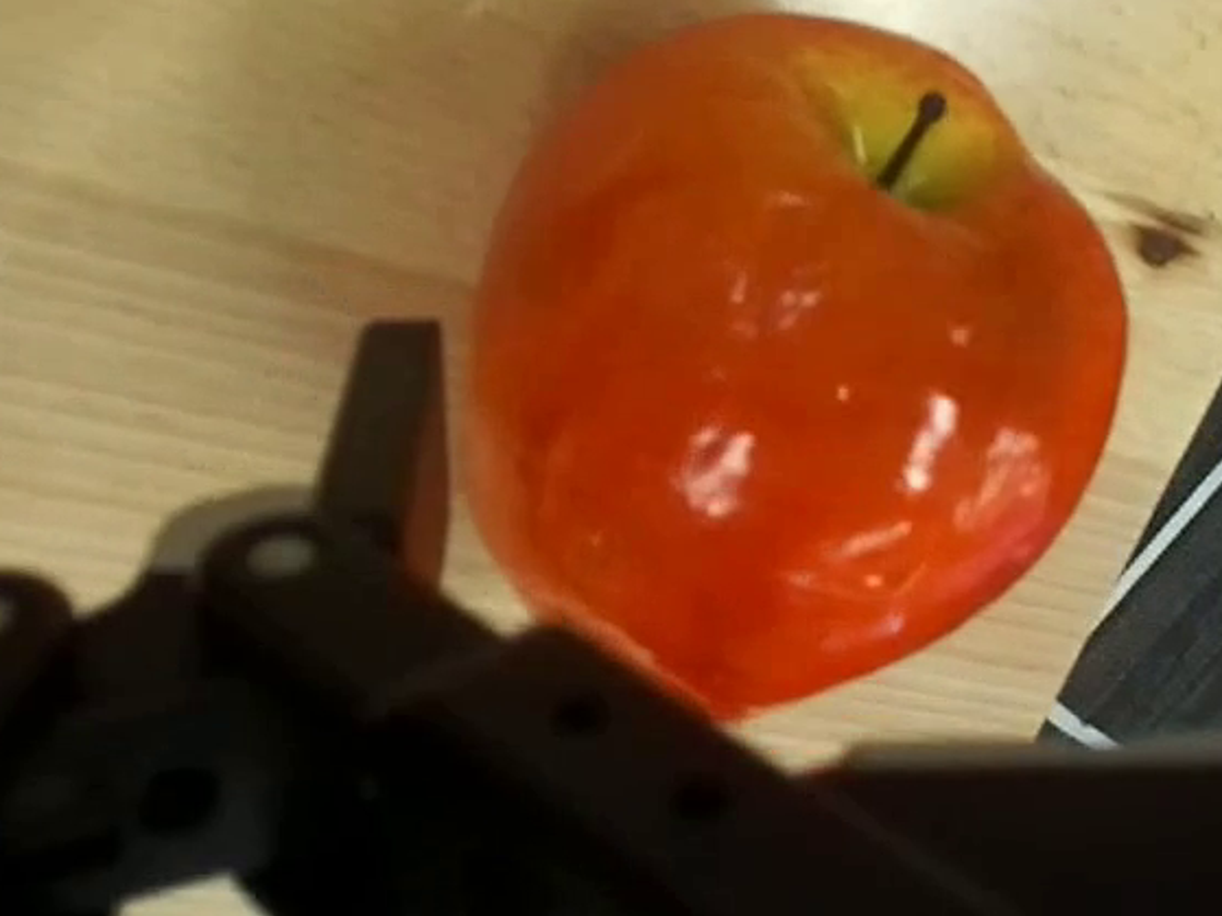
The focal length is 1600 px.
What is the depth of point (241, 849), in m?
0.12
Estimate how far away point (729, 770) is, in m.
0.08
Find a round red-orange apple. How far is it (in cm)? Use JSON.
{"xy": [801, 309], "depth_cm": 16.2}
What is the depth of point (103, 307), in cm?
20.5
